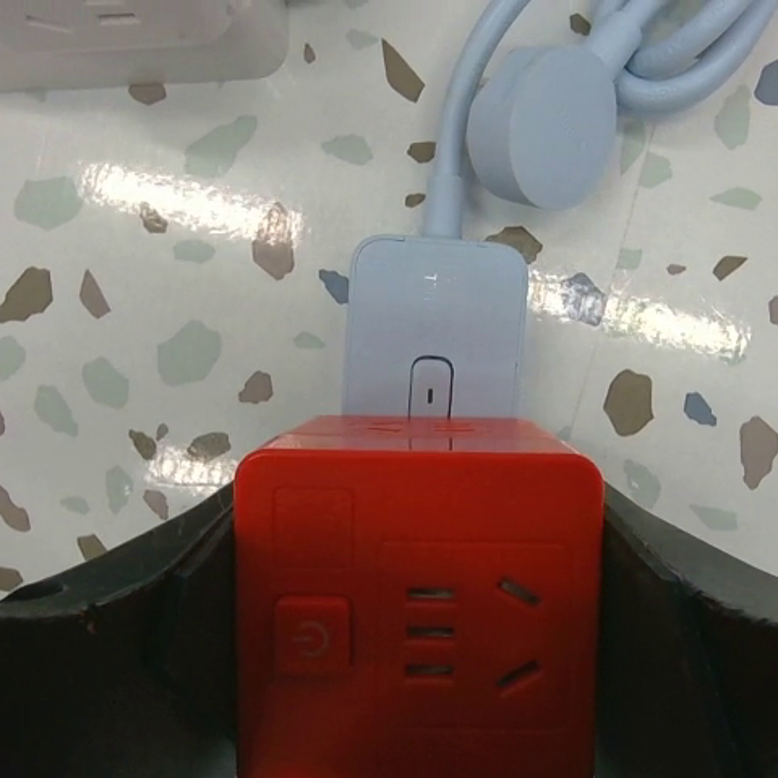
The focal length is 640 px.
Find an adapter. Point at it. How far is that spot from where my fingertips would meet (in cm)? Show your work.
Where the fingertips would meet: pixel (420, 475), depth ≈ 14.9 cm
Adapter: pixel (418, 555), depth ≈ 10.1 cm
Forward = object depth - fingertip depth = 10.1 - 14.9 = -4.8 cm
Right of the fingertips ≈ 0.0 cm
Down from the fingertips ≈ 0.7 cm
Straight-line distance = sqrt(forward^2 + right^2 + down^2) = sqrt((-4.8)^2 + 0.0^2 + 0.7^2) = 4.9 cm
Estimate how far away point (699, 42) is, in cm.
14.9
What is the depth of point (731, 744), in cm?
6.6
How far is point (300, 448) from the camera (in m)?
0.11
